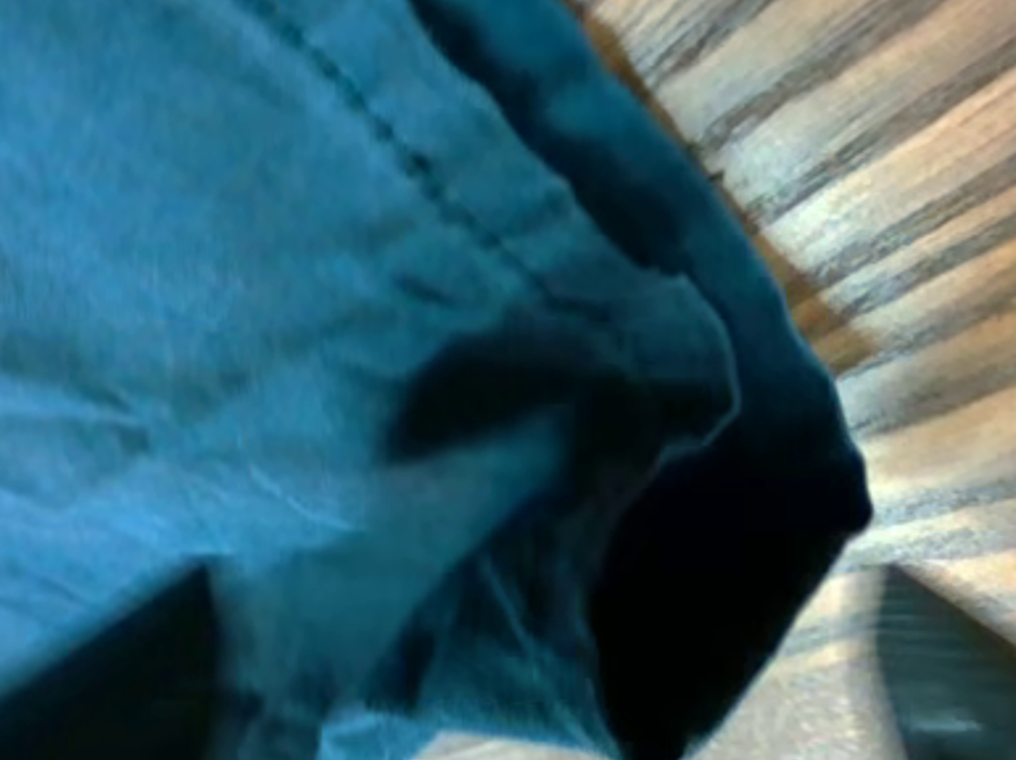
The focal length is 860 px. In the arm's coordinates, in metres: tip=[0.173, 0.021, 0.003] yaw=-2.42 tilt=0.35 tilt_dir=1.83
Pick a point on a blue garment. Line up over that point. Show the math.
Blue garment: pixel (249, 278)
Spot straight below the gripper: (586, 486)
Offset right in the picture: about -0.035 m
Offset up in the picture: about 0.031 m
Picture right, in the arm's axes = (cos(yaw), sin(yaw)) = (cos(-2.42), sin(-2.42)) = (-0.751, -0.661)
Picture up, in the arm's axes = (-sin(yaw), cos(yaw)) = (0.661, -0.751)
Move = offset right * picture right + offset up * picture up = -0.035 * (-0.751, -0.661) + 0.031 * (0.661, -0.751) = (0.047, 0.000) m
Target = tip + move = (0.173, 0.021) + (0.047, 0.000) = (0.220, 0.021) m
Length of the move = sqrt(0.047^2 + 0.000^2) = 0.047 m
Lined up before the move (within 0.02 m)? 0.047 >= 0.02, so no
